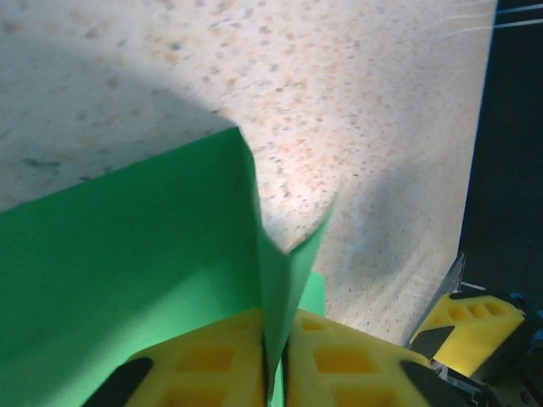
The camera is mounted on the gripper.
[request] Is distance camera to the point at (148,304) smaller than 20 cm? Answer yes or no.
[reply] yes
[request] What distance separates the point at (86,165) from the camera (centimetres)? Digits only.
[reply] 7.7
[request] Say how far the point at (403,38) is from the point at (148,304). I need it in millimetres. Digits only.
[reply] 215
